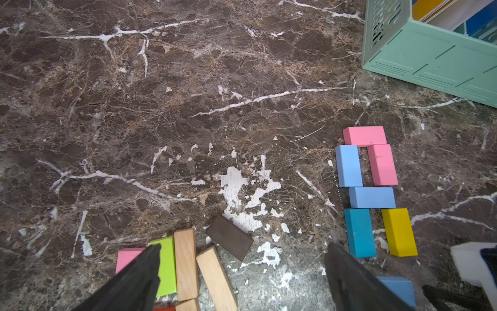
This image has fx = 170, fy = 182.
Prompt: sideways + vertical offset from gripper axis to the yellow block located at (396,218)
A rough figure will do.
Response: Right by 23 cm, down by 11 cm.

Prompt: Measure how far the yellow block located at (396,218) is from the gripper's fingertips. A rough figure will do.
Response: 28 cm.

